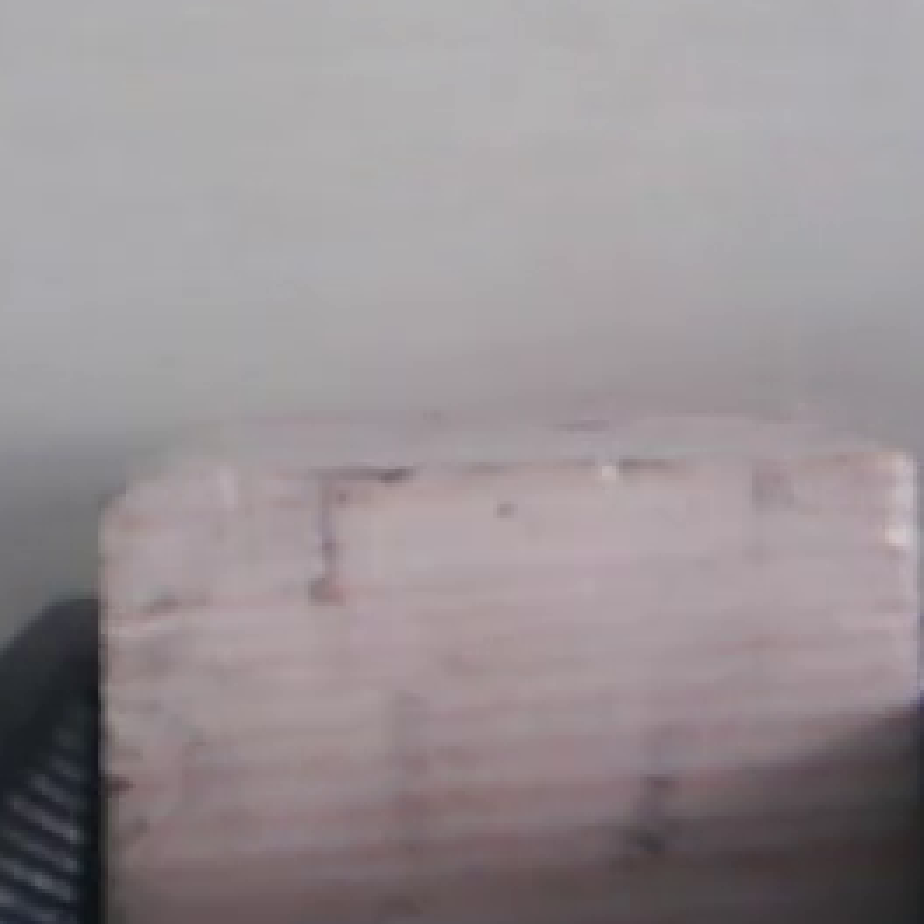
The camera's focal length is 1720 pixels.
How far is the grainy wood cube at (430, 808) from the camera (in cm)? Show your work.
True size ≈ 4.6 cm
Endpoints: (113, 808), (922, 808)
Size in the image = 922 - 113 = 809 px
Depth = focal length * true size / size in the image = 1720 * 4.6 / 809 = 9.8 cm
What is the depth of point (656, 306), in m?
0.170
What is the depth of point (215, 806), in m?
0.096
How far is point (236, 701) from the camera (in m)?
0.096
